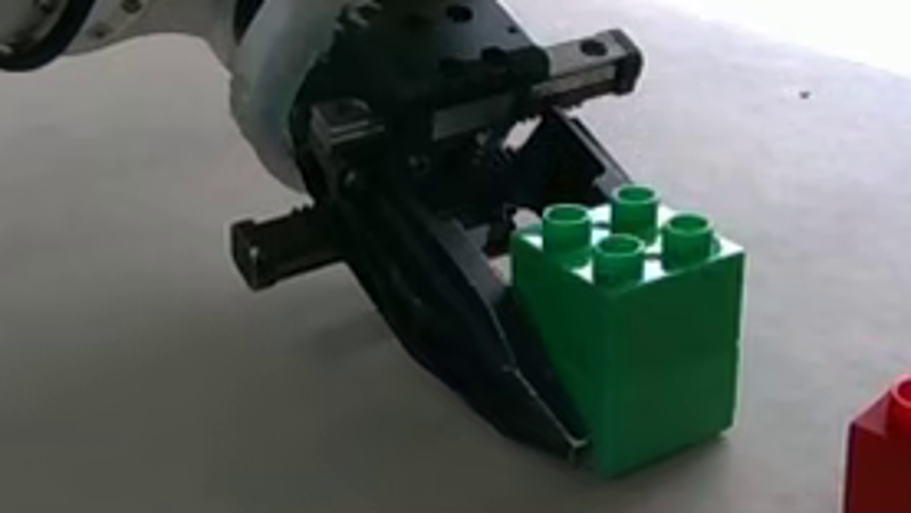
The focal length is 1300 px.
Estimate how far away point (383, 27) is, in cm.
26.3
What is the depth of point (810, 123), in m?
0.350
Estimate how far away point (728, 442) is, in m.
0.245
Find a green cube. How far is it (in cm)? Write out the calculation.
Position in the image: (626, 284)
Edge pixels: (600, 208), (702, 439)
Span in the image = √((702 - 600)² + (439 - 208)²) = 253 px
Physical span ≈ 4.7 cm
Depth = focal length · physical span / span in the image = 1300 · 4.7 / 253 = 24.2 cm
